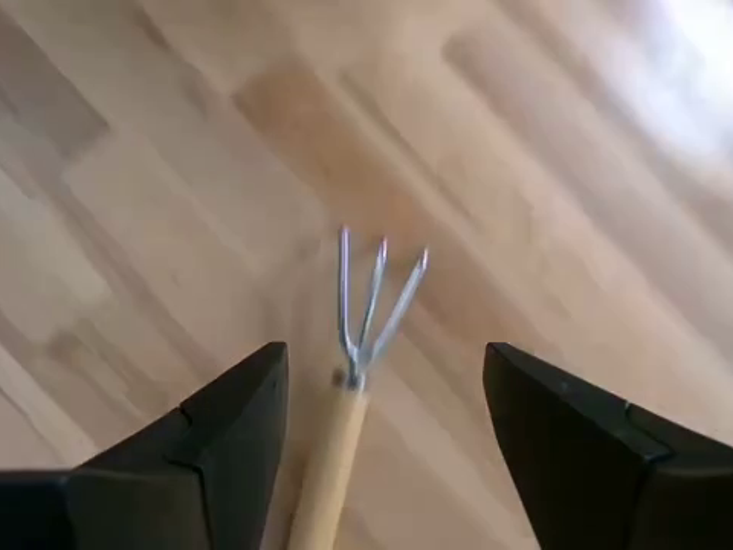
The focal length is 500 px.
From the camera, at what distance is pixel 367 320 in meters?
0.219

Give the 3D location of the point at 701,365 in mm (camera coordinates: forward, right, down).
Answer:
(251, 167, 45)

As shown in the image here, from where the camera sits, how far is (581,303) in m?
0.242

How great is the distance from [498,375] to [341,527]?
140 millimetres

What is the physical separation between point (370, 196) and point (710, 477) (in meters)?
0.189

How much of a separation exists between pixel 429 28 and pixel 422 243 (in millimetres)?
111

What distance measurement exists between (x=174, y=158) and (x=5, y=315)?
92 millimetres

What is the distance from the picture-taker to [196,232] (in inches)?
8.22

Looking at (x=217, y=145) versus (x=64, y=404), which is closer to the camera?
(x=64, y=404)

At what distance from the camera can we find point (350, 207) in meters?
0.225

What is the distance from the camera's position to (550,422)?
80 mm

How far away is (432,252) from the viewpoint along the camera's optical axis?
230 millimetres

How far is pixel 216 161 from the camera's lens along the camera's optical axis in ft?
0.706

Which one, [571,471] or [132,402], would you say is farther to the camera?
[132,402]

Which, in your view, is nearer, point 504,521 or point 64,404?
point 64,404

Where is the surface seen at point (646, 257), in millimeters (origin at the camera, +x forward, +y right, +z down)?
(254, 141, -9)

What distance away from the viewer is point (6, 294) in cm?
19.0

